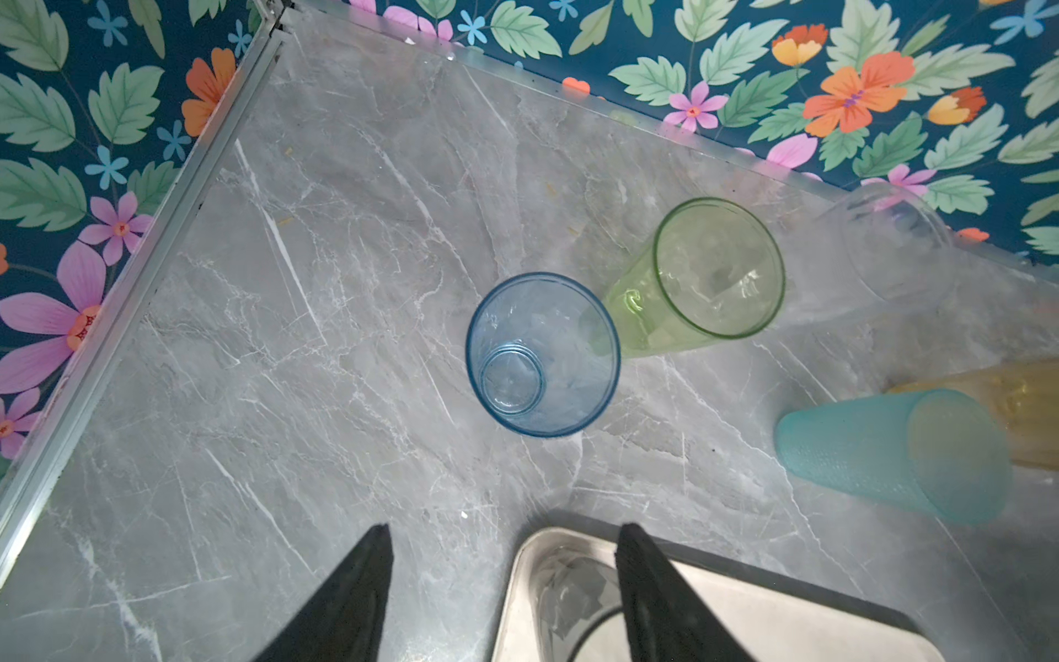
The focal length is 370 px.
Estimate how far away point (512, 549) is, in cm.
30.3
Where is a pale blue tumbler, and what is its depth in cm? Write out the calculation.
Position in the image: (913, 451)
Edges: (880, 500), (910, 392)
Size in pixels = √((910 - 880)² + (500 - 392)²) = 112 px
Physical size ≈ 7.2 cm
Distance = focal length × physical size / size in pixels = 370 × 7.2 / 112 = 23.8 cm
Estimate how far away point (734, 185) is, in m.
0.404
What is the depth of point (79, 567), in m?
0.267
